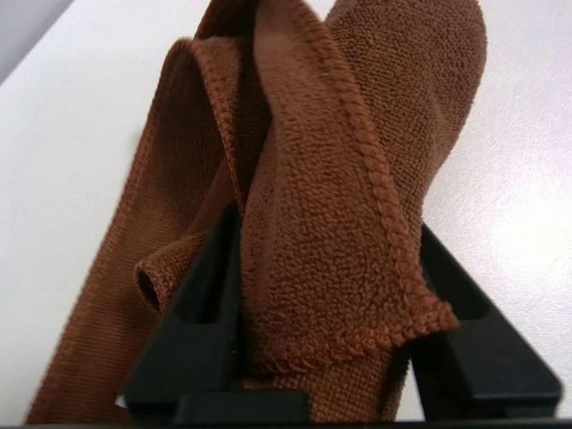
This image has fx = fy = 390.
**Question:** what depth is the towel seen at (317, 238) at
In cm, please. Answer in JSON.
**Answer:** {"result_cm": 9}

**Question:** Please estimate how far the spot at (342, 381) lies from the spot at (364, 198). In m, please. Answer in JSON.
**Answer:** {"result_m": 0.04}

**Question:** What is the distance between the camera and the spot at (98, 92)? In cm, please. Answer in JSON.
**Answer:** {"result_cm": 19}

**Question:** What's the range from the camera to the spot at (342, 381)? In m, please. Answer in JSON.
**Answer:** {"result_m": 0.08}

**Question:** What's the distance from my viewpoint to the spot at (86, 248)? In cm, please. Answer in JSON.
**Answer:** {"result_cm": 16}

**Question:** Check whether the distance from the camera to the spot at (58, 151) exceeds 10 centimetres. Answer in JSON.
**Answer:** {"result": true}

